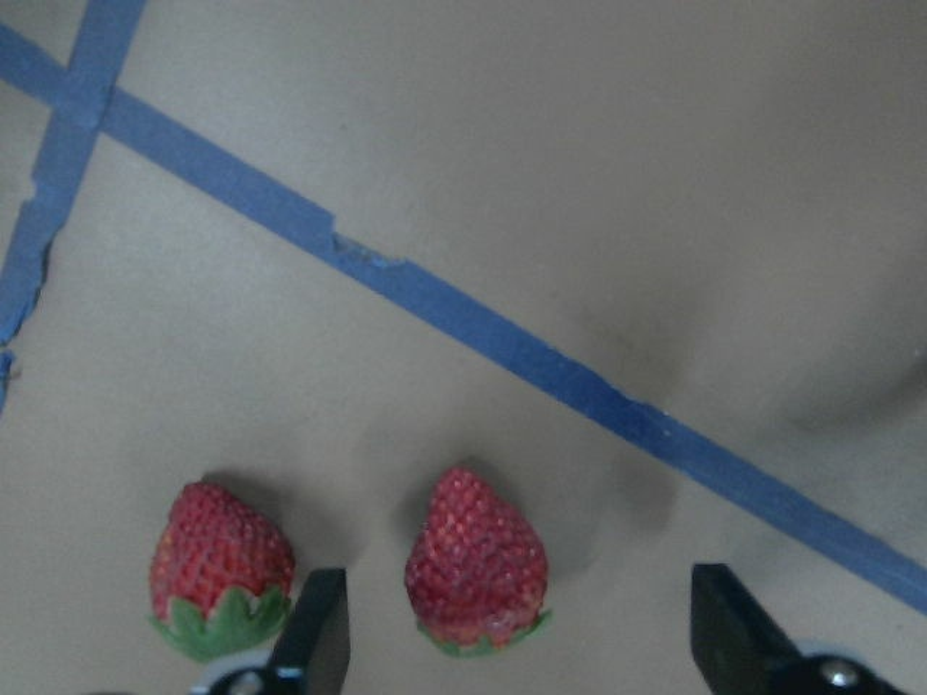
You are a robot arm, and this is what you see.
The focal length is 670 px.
The gripper-frame move from the fingertips to the strawberry at (220, 578) is 6.3 centimeters to the left, 1.2 centimeters up and 2.0 centimeters back.
